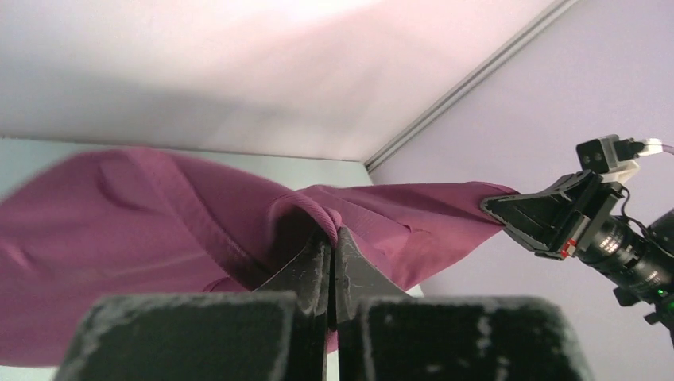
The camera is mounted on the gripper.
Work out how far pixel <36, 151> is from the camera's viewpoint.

515 mm.

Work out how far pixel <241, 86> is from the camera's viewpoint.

595 mm.

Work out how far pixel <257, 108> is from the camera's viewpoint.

660 mm.

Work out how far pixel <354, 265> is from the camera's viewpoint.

95 mm.

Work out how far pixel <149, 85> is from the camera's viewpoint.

522 mm.

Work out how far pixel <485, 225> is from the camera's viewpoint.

363 mm.

